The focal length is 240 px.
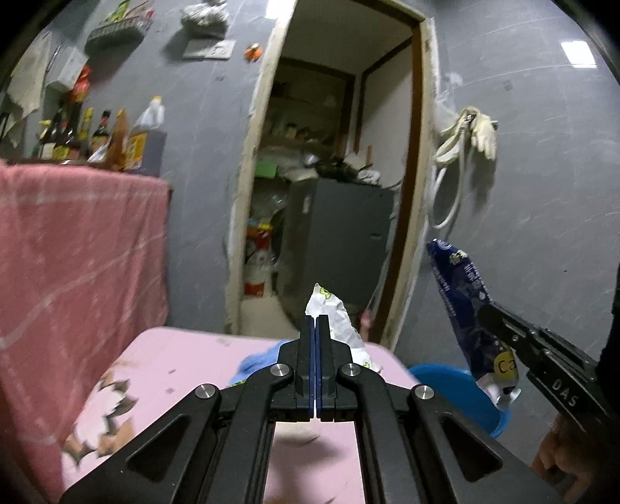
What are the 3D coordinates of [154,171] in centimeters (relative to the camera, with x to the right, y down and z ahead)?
(-40.9, -23.5, 49.2)

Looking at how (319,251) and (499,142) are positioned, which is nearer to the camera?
(499,142)

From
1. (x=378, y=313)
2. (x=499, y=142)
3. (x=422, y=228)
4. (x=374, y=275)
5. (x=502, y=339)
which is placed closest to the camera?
(x=502, y=339)

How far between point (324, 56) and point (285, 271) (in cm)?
192.7

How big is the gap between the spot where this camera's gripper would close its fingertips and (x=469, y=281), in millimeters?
128

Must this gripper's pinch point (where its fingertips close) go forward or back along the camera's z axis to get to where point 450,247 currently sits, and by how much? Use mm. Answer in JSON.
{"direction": "forward", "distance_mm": 38}

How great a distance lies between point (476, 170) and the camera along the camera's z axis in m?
0.74

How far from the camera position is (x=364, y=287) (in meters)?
1.38

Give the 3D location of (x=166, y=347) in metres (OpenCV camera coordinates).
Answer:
(-0.227, 0.134, 0.304)

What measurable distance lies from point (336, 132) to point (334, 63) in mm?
730

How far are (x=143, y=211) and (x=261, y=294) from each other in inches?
54.02

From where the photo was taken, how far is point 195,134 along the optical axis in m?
0.60

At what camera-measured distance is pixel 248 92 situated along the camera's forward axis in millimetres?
617

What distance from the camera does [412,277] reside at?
3.237 ft

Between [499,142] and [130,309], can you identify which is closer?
[130,309]

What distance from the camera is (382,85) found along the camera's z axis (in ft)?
4.71

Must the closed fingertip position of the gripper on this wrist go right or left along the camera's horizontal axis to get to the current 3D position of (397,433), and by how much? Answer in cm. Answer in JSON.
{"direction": "right", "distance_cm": 2.3}

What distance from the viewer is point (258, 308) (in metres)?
1.55

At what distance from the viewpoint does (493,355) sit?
13.2 cm

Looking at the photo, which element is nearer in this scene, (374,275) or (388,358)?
(388,358)

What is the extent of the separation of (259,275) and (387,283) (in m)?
0.97

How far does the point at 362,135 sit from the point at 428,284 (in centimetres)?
139.9

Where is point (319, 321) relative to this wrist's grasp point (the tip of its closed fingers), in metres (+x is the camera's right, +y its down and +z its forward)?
(0.004, -0.005, -0.013)

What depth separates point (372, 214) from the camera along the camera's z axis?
4.241 feet

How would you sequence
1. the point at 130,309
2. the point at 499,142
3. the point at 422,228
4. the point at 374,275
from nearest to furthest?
the point at 130,309
the point at 499,142
the point at 422,228
the point at 374,275

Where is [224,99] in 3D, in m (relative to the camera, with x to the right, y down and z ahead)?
(-0.278, -0.522, 0.600)

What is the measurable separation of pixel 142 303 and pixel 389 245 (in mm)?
1279
